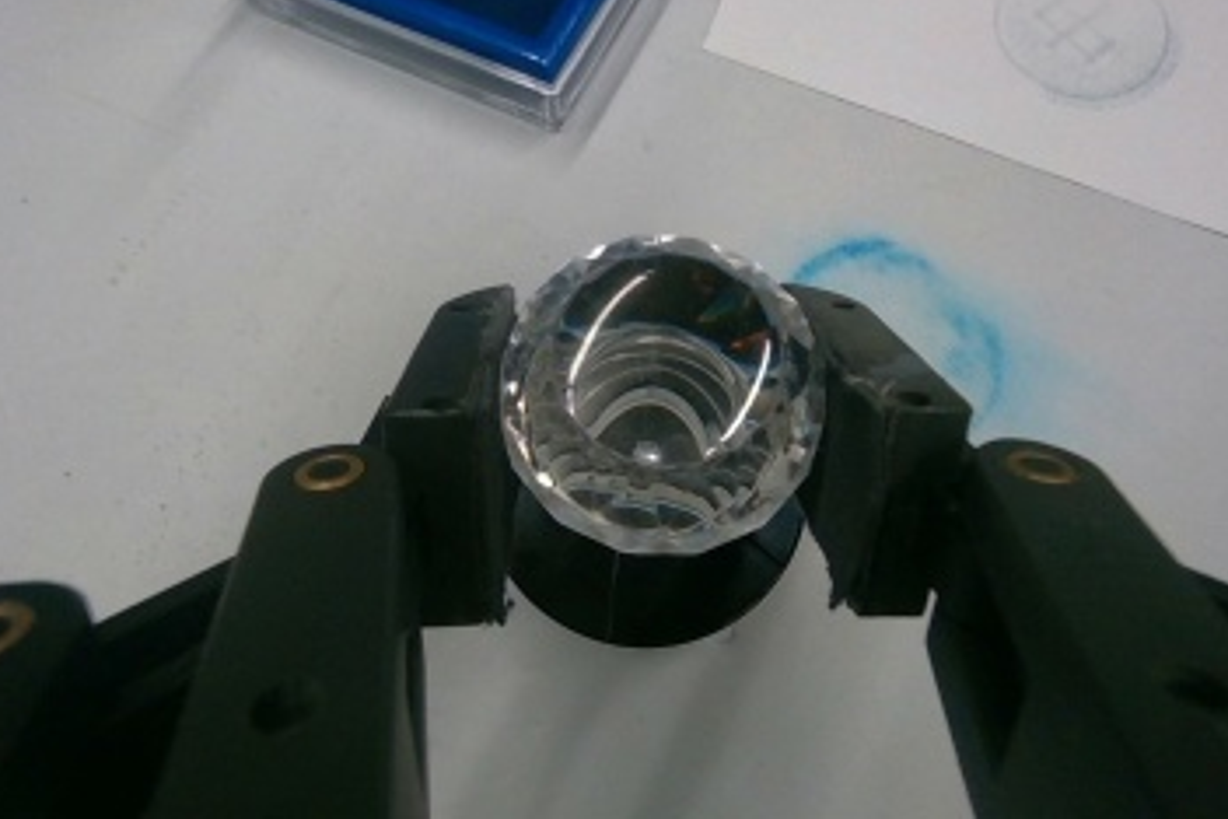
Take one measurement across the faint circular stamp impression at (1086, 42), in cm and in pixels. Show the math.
True size ~ 4.0 cm
Opposite edges: (1002, 42), (1173, 42)
Size in the image = 1173 - 1002 = 171 px
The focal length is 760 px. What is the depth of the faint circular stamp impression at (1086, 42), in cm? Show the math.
Distance from the camera = focal length * true size / size in the image = 760 * 4.0 / 171 = 17.8 cm
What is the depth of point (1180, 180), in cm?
16.7
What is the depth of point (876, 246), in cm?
16.4
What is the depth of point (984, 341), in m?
0.157
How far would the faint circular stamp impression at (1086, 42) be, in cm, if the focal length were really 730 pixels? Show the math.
Distance from the camera = focal length * true size / size in the image = 730 * 4.0 / 171 = 17.1 cm
